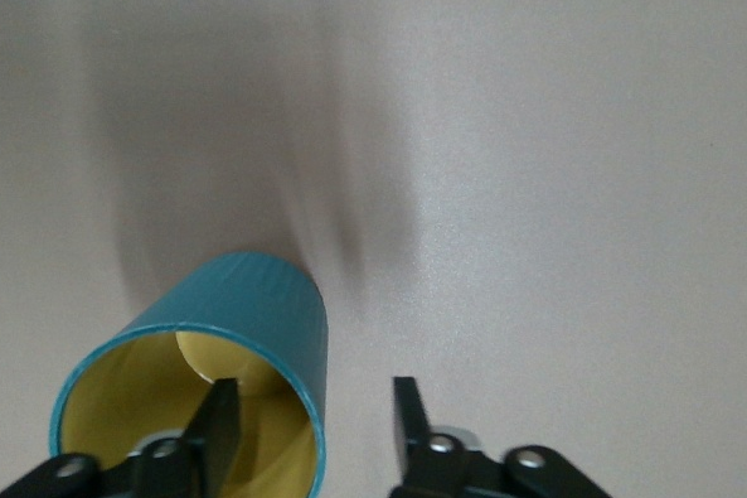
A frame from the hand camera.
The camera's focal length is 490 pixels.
In the gripper's frame, the cup located at (257, 312) sits relative to its pointing line, up or down, at 32 millimetres up.
The left/right gap between the gripper fingers and the cup located at (257, 312) measures 18 millimetres to the left.
